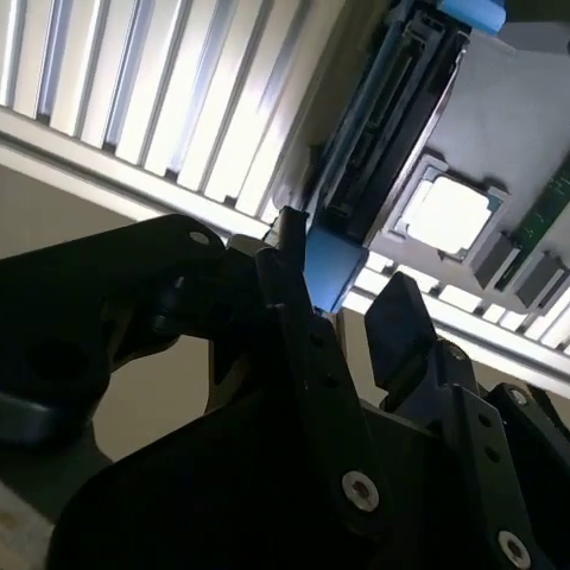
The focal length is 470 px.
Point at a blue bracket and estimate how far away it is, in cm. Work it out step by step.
Pixel: (488, 20)
Edge pixels: (453, 17), (505, 17)
Apparent size = 505 − 453 = 52 px
True size ≈ 1.3 cm
Depth = focal length × true size / apparent size = 470 × 1.3 / 52 = 11.8 cm
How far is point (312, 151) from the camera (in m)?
0.29
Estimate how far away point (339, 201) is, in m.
0.15
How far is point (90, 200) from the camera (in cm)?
31.7
